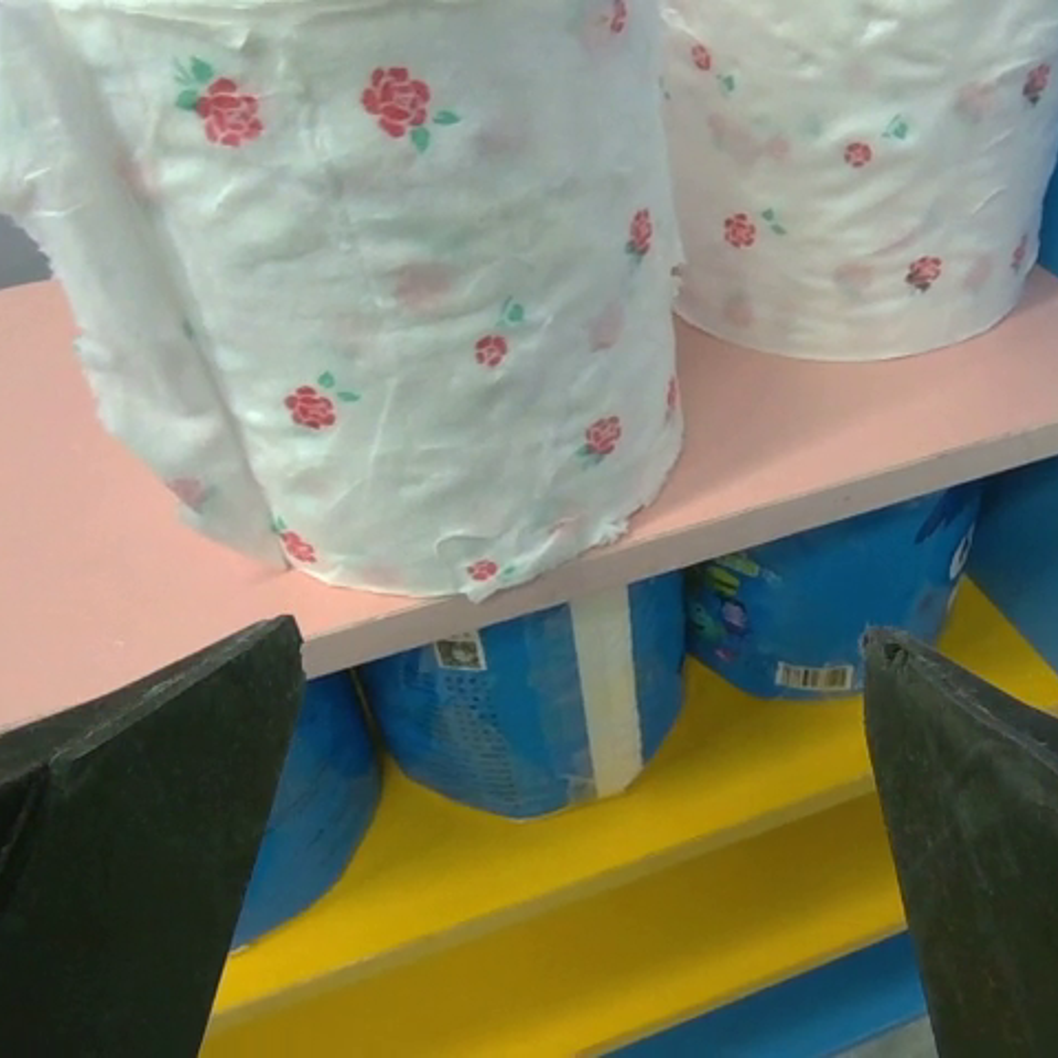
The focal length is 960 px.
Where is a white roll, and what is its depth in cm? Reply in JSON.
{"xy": [336, 188], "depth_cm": 14.0}
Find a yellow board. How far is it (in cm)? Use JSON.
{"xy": [459, 871], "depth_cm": 29.4}
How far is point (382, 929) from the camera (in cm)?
28.2
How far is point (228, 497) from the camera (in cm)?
18.8
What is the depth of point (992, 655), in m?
0.344
